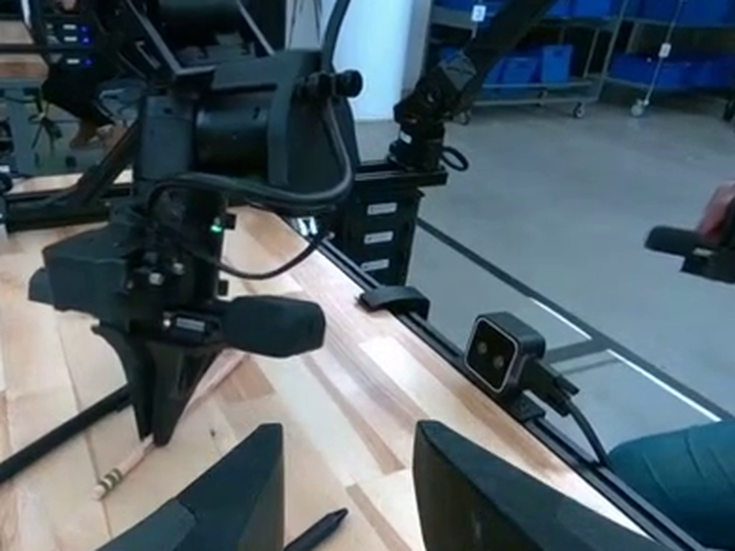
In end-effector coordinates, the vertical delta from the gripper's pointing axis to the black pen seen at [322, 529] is 15 cm down.
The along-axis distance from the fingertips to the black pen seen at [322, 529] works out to 18 cm.
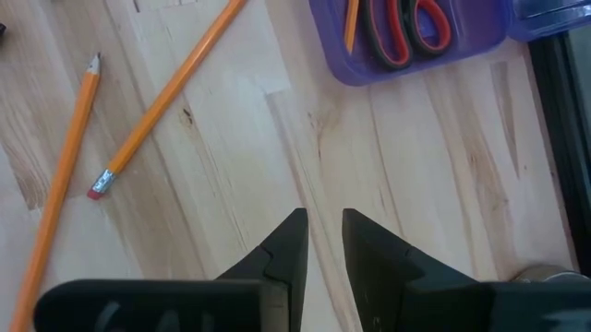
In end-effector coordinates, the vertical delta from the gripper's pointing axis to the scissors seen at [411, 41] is 7 cm up.
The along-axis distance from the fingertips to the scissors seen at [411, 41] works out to 15 cm.
